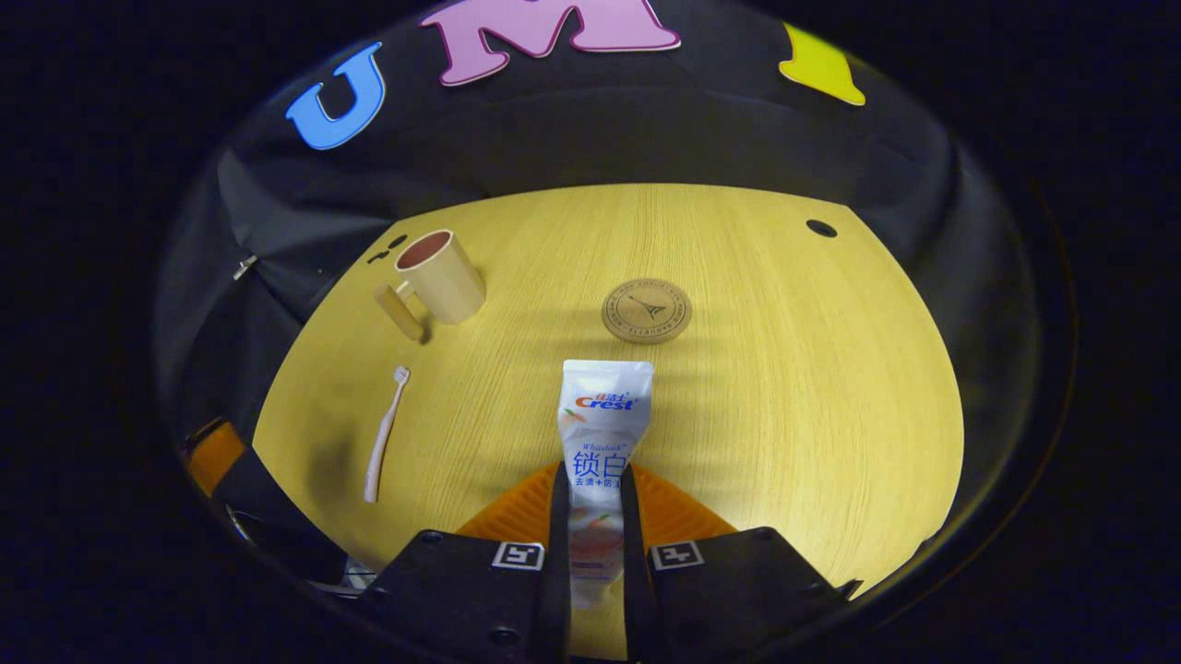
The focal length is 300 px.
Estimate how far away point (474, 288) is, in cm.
33.0
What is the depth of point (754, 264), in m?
0.318
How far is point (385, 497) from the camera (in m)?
0.202
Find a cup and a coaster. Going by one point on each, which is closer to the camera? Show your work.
Cup: pixel (432, 264), depth ≈ 26.4 cm
Coaster: pixel (646, 305), depth ≈ 30.2 cm
Depths: 26.4 < 30.2
Closer to the camera: cup
